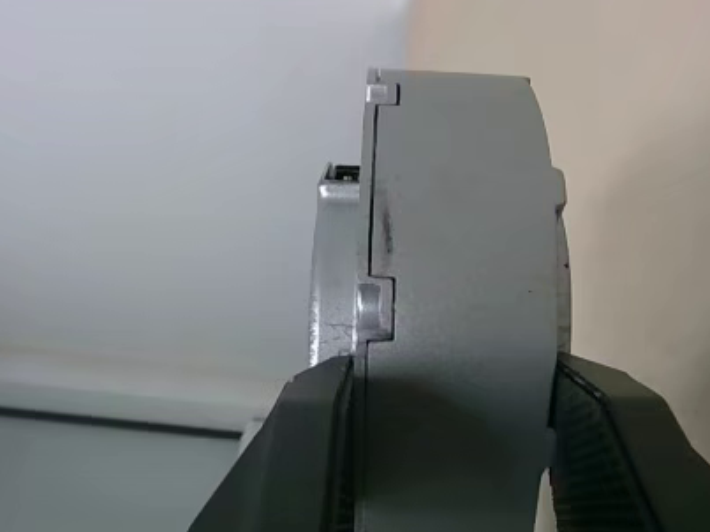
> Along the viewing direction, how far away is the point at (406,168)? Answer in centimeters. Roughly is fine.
The camera is 10 cm from the point at (406,168).
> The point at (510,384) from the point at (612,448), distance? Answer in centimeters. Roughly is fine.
They're about 2 cm apart.
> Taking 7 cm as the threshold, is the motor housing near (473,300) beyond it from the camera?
Yes
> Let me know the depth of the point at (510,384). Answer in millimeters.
About 89 mm.
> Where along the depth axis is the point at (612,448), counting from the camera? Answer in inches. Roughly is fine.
That's 3 in.
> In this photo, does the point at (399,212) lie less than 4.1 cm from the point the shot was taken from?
No
